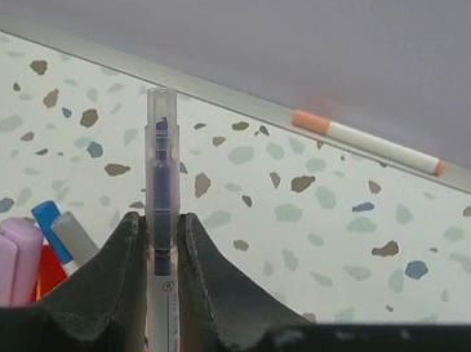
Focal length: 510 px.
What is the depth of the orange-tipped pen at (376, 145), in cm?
39.1
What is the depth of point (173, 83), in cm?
44.3
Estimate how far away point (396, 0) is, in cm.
31.6
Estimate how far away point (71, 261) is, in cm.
24.4
